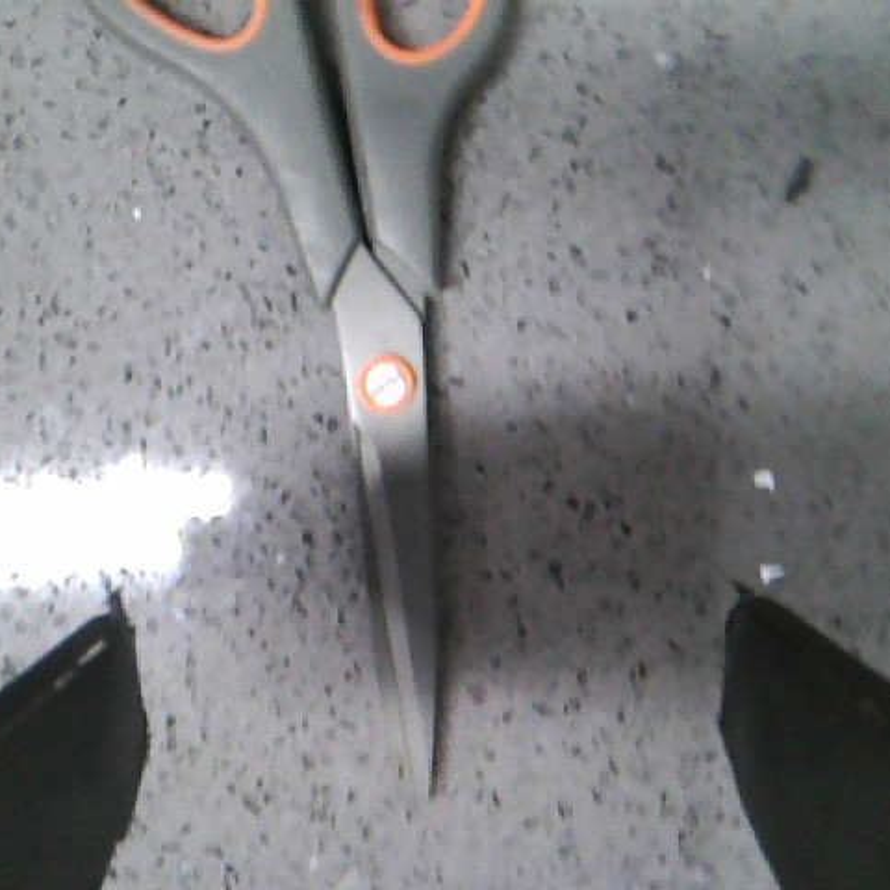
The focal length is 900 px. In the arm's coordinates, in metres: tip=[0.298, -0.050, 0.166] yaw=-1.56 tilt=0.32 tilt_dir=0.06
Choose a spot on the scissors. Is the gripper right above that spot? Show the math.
Scissors: pixel (364, 199)
Going straight down, the gripper lands at: (442, 587)
Error right in the picture ≈ -0.011 m
Error up in the picture ≈ 0.070 m
Picture right, in the arm's axes = (cos(yaw), sin(yaw)) = (cos(-1.56), sin(-1.56)) = (0.011, -1.000)
Picture up, in the arm's axes = (-sin(yaw), cos(yaw)) = (1.000, 0.011)
Move = error right * picture right + error up * picture up = -0.011 * (0.011, -1.000) + 0.070 * (1.000, 0.011) = (0.070, 0.012) m
New position = tip + move = (0.298, -0.050) + (0.070, 0.012) = (0.368, -0.038) m
Length of the move = sqrt(0.070^2 + 0.012^2) = 0.071 m
Lined up (within 0.02 m)? 0.071 >= 0.02, so no
